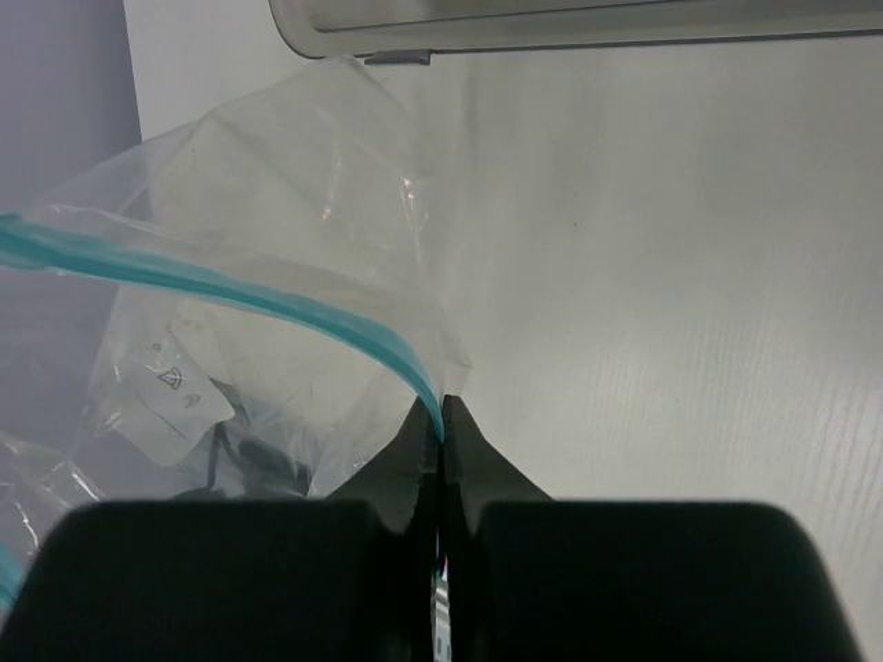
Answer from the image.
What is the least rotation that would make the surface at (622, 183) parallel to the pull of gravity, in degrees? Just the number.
90
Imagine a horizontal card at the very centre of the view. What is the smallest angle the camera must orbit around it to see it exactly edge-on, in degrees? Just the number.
48
